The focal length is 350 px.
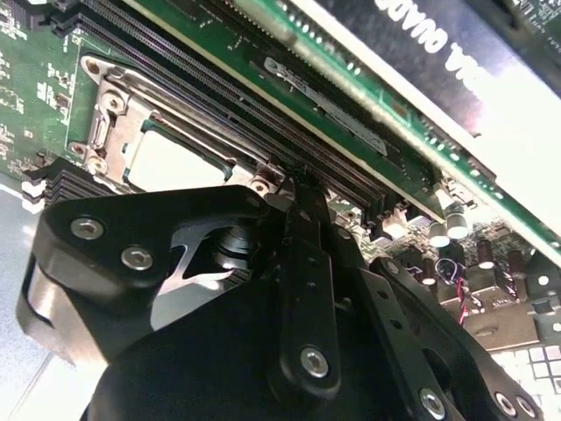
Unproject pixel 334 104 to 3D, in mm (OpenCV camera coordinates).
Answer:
(18, -33, 110)

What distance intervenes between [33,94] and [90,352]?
5.53 inches

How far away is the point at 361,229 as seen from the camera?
0.569ft

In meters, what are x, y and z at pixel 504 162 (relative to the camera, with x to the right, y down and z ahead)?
(0.031, -0.006, 0.047)

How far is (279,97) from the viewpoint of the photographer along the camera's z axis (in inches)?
3.59

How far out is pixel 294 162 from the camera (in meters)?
0.146

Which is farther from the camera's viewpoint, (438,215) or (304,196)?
(304,196)

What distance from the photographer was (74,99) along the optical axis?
0.494 feet

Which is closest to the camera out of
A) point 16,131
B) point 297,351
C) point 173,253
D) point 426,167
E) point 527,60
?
point 527,60

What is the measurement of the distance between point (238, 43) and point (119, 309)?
0.075 metres

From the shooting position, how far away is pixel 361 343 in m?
0.080

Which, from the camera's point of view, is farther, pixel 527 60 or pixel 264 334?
pixel 264 334

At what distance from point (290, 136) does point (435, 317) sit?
80mm

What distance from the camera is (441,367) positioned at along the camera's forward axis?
89mm

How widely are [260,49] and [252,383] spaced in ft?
0.294

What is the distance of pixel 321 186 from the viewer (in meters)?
0.147

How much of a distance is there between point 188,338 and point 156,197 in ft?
0.135

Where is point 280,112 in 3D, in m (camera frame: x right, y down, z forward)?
(0.000, -0.035, 0.128)

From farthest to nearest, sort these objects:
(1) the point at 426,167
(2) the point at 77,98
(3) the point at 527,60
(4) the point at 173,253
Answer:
(2) the point at 77,98, (1) the point at 426,167, (4) the point at 173,253, (3) the point at 527,60

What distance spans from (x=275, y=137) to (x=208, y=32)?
0.181ft

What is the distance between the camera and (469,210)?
0.485 ft

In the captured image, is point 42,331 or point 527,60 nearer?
point 527,60

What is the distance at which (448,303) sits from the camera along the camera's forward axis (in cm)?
17.8
